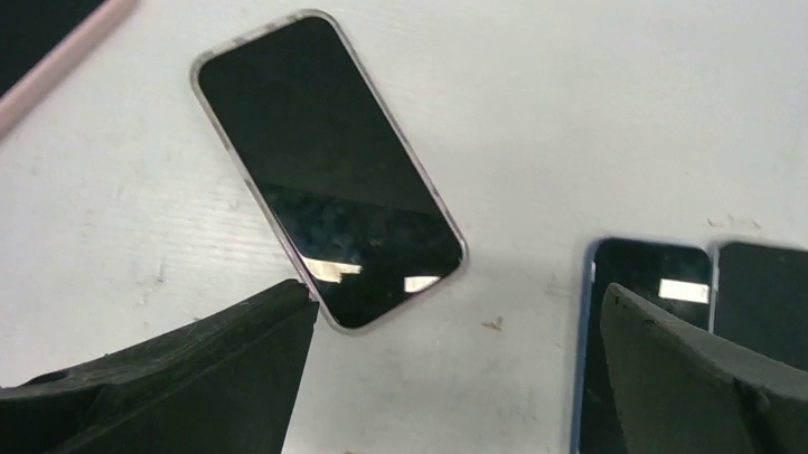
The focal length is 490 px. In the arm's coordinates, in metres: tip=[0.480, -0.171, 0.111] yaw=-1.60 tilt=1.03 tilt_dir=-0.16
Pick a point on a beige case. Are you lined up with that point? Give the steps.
Beige case: pixel (87, 34)
Spot straight below the gripper: (421, 293)
Gap right in the image ~ -0.156 m
Gap up in the image ~ 0.116 m
Image right, in the arm's axes = (cos(yaw), sin(yaw)) = (cos(-1.60), sin(-1.60)) = (-0.029, -1.000)
Image up, in the arm's axes = (-sin(yaw), cos(yaw)) = (1.000, -0.029)
Move = gap right * image right + gap up * image up = -0.156 * (-0.029, -1.000) + 0.116 * (1.000, -0.029) = (0.121, 0.153) m
New position = tip + move = (0.480, -0.171) + (0.121, 0.153) = (0.601, -0.018) m
Distance to move = sqrt(0.121**2 + 0.153**2) = 0.195 m
Lined up (within 0.02 m)? 0.195 >= 0.02, so no
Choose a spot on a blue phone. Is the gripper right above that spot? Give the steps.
Blue phone: pixel (661, 270)
Spot straight below the gripper: (421, 293)
Gap right in the image ~ 0.129 m
Gap up in the image ~ 0.015 m
Image right, in the arm's axes = (cos(yaw), sin(yaw)) = (cos(-1.60), sin(-1.60)) = (-0.029, -1.000)
Image up, in the arm's axes = (-sin(yaw), cos(yaw)) = (1.000, -0.029)
Move = gap right * image right + gap up * image up = 0.129 * (-0.029, -1.000) + 0.015 * (1.000, -0.029) = (0.011, -0.129) m
New position = tip + move = (0.480, -0.171) + (0.011, -0.129) = (0.491, -0.300) m
Distance to move = sqrt(0.011**2 + (-0.129)**2) = 0.129 m
Lined up (within 0.02 m)? 0.129 >= 0.02, so no
